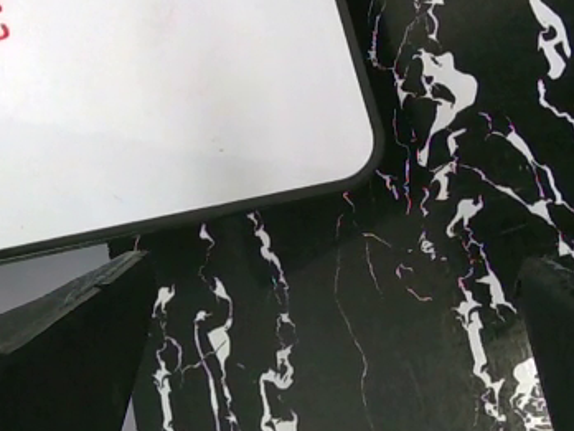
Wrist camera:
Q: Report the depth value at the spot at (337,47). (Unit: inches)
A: 11.9 in
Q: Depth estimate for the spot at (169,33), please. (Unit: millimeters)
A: 298 mm
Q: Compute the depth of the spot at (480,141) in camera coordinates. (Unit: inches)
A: 11.8 in
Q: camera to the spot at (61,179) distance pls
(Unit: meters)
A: 0.277 m
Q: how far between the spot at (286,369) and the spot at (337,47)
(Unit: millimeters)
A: 170 mm
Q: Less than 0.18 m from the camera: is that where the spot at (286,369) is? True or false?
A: false
